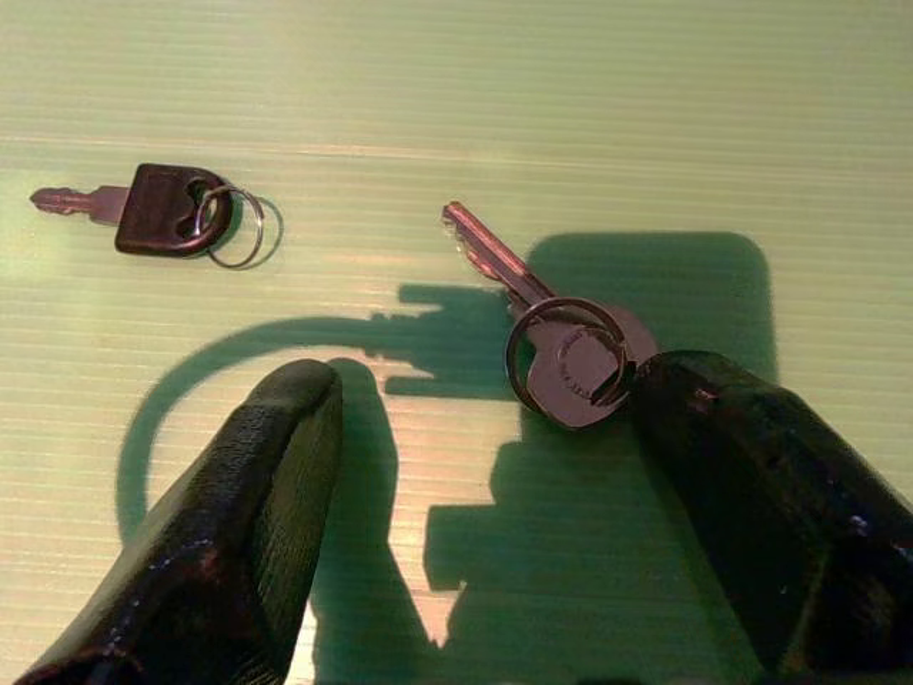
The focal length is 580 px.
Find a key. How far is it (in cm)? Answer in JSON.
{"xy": [153, 213], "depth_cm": 11.9}
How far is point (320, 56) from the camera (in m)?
0.13
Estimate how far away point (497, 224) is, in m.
0.12
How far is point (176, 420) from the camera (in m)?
0.11
